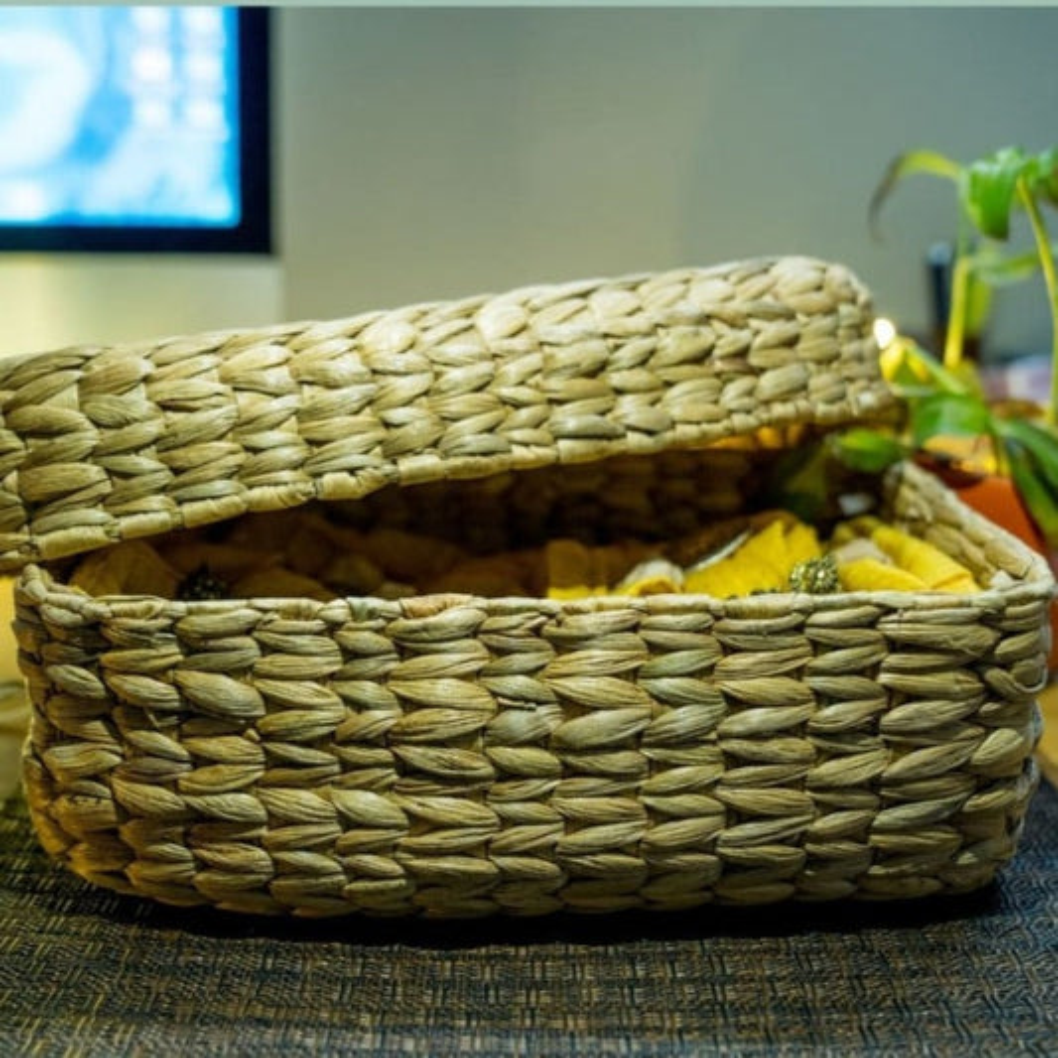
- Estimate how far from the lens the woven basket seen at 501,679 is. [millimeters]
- Roughly 691 millimeters.
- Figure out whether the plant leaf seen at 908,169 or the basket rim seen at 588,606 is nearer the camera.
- The basket rim, it seems.
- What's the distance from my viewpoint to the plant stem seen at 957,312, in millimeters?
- Looks like 1002 millimeters.
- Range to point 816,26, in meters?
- It's roughly 1.100 meters from the lens.
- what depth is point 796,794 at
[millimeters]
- Close to 701 millimeters.
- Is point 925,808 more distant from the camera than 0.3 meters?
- Yes
